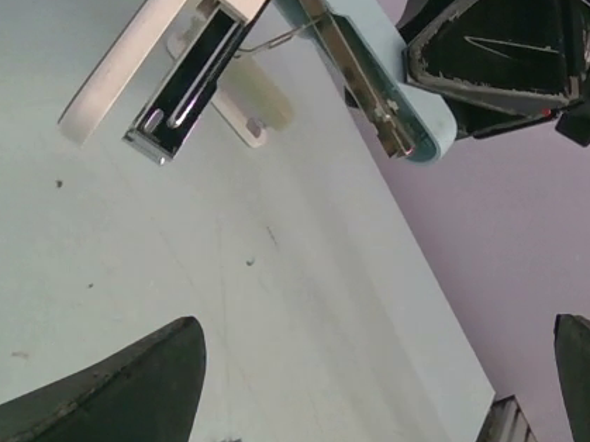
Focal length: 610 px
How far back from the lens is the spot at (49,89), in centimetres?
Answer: 35.5
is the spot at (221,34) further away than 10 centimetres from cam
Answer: yes
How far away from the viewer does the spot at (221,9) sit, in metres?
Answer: 0.194
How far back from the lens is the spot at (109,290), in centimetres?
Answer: 31.5
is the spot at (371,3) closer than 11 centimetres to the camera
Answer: no
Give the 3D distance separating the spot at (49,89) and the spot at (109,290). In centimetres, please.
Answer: 12.0
